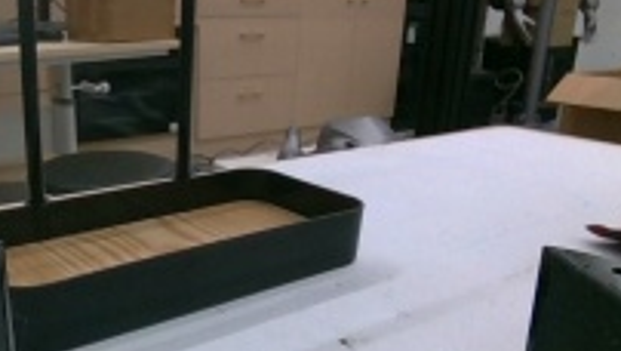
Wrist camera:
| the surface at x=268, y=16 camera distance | 3.20 metres |
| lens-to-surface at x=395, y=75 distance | 3.86 metres |
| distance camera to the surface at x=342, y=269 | 0.35 metres |
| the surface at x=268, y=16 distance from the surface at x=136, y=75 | 0.69 metres |
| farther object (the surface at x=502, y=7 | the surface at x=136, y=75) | the surface at x=502, y=7 |
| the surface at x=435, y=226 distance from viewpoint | 0.42 metres |
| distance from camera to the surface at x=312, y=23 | 3.39 metres |
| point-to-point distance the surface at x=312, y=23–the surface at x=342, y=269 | 3.14 metres |
